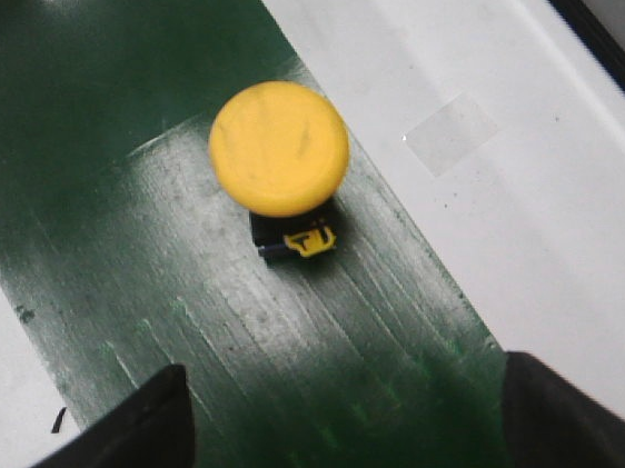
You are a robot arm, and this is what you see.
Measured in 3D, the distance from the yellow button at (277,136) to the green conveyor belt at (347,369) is ten centimetres.
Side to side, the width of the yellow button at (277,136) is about four centimetres.
